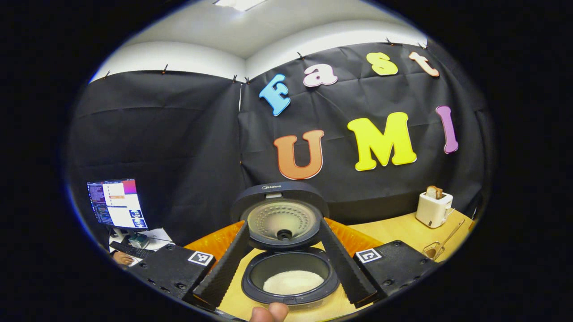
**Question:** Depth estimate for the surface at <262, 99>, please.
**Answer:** 37.6 in

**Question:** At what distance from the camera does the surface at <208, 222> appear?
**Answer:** 29.0 in

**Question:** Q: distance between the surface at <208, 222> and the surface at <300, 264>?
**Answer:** 27.1 in

